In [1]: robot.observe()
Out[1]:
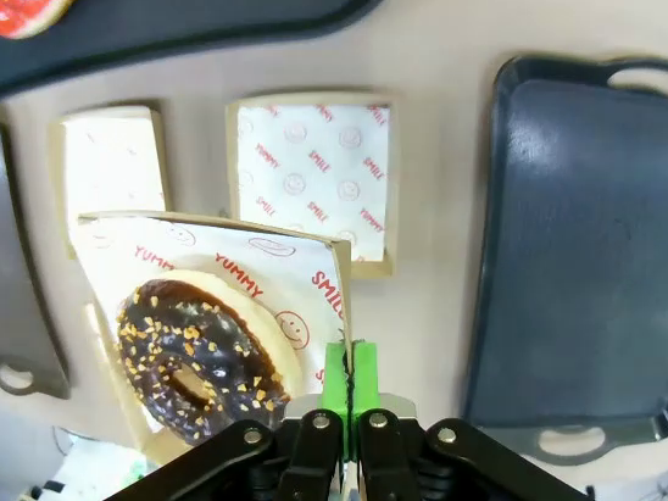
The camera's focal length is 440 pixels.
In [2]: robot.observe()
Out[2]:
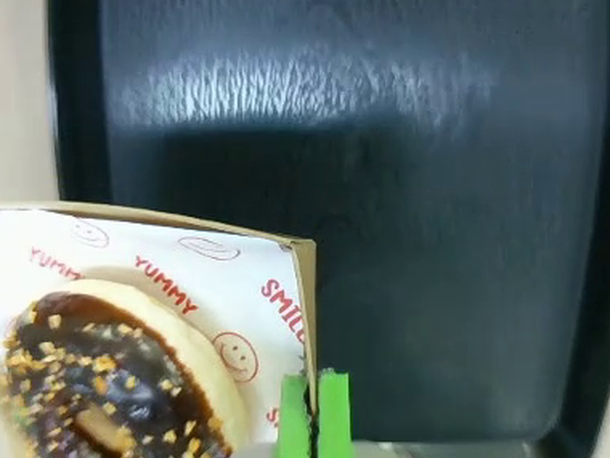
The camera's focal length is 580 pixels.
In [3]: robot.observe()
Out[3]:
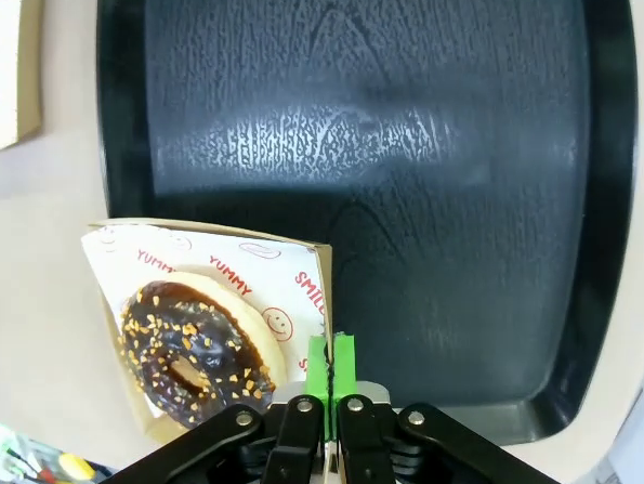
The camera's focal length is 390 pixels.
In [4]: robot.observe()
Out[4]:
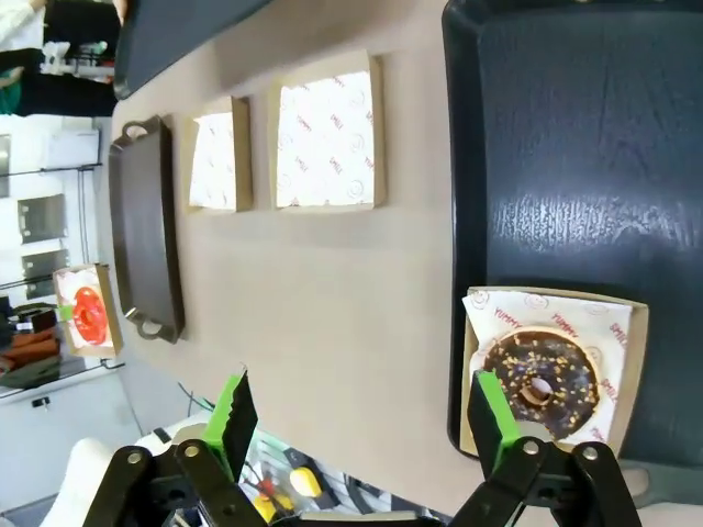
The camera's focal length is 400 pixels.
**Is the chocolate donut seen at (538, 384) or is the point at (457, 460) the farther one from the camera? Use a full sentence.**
For the chocolate donut seen at (538, 384) versus the point at (457, 460), the deeper object is the point at (457, 460).

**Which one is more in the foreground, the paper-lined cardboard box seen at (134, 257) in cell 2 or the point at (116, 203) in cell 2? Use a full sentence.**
Of the paper-lined cardboard box seen at (134, 257) in cell 2 and the point at (116, 203) in cell 2, the lower depth value goes to the paper-lined cardboard box seen at (134, 257) in cell 2.

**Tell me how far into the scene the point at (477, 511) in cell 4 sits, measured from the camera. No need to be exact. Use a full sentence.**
In camera coordinates, the point at (477, 511) in cell 4 has a depth of 7 cm.

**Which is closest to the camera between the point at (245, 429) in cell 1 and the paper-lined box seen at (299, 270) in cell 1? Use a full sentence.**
Weighing the point at (245, 429) in cell 1 against the paper-lined box seen at (299, 270) in cell 1 for camera distance, the nearer is the point at (245, 429) in cell 1.

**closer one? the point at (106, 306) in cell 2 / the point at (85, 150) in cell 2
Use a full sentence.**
Looking at the point at (106, 306) in cell 2 and the point at (85, 150) in cell 2, the camera sits closer to the point at (106, 306) in cell 2.

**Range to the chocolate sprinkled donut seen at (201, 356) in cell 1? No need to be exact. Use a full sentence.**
Relative to the camera, the chocolate sprinkled donut seen at (201, 356) in cell 1 sits at a depth of 16 cm.

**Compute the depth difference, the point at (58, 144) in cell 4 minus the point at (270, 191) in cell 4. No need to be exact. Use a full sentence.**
Behind the point at (270, 191) in cell 4, at a greater camera distance, sits the point at (58, 144) in cell 4, by 262 cm.

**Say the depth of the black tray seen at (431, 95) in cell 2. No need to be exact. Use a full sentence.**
As far as I can tell, the black tray seen at (431, 95) in cell 2 is 27 cm from the camera.

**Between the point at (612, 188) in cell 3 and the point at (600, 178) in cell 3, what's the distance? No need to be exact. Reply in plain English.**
Straight-line distance, the point at (612, 188) in cell 3 to the point at (600, 178) in cell 3: 1 cm.

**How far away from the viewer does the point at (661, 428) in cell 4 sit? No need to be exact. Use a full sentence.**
Seen from the camera, the point at (661, 428) in cell 4 lies at a depth of 23 cm.

